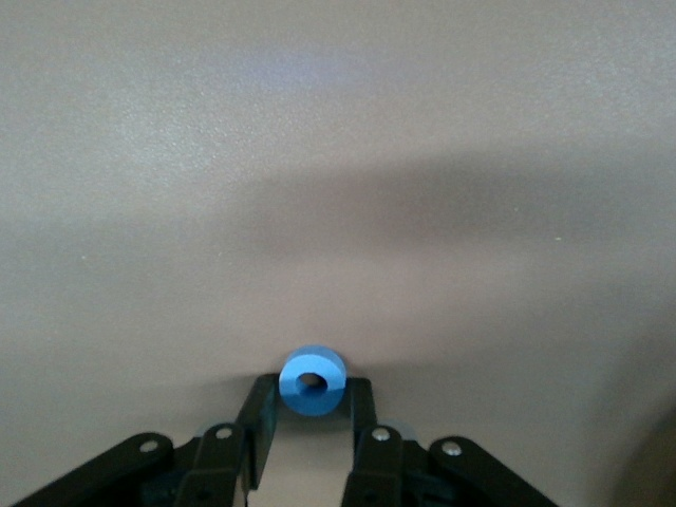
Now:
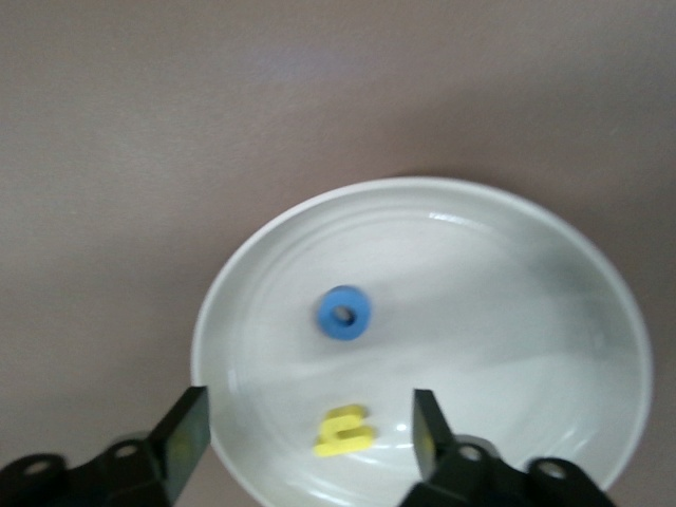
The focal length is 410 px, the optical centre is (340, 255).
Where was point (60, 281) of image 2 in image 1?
[484, 324]
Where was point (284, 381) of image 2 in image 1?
out of view
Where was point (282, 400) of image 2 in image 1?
out of view
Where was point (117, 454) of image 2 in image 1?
on the gripper
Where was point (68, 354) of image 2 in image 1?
[433, 425]
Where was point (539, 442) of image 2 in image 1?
out of view
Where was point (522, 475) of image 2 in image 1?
on the gripper
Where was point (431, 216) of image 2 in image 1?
out of view
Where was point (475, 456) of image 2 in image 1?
on the gripper
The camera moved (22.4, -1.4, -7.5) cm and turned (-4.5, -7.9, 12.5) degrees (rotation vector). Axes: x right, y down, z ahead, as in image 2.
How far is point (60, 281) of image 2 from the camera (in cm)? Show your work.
Match in image 1: (484, 324)
Lens distortion: small
Corrected for the turn = (484, 324) rotated by (4.5, 7.9, -12.5) degrees = (558, 254)
Parallax in x = 558 - 60 = 498 px
Pixels from centre = 558 - 340 = 218 px
Depth = (focal length · move right - pixels from centre · move ahead) / parallax = (410 · 22.4 - 218 · (-7.5)) / 498 = (9184 - (-1635)) / 498 = 10819 / 498 = 21.7 cm
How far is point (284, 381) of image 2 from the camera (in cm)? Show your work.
Match in image 1: out of view, so can't triangulate
Depth ≈ 21.0 cm
